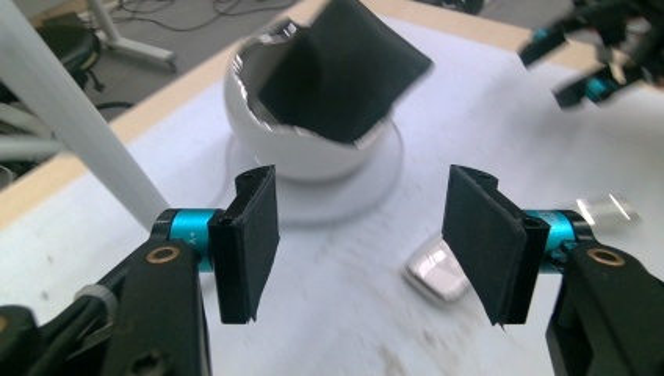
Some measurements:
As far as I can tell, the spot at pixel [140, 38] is one hundred eighty-three centimetres from the camera.
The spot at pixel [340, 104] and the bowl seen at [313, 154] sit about four centimetres from each other.
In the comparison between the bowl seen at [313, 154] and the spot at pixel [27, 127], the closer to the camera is the bowl seen at [313, 154].
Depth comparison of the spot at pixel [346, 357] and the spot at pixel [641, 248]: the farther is the spot at pixel [641, 248].
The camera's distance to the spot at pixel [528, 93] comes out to thirty-nine centimetres.
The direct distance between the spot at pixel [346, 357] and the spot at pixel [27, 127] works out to one hundred seventy-three centimetres.
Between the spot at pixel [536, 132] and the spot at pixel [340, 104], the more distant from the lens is the spot at pixel [536, 132].
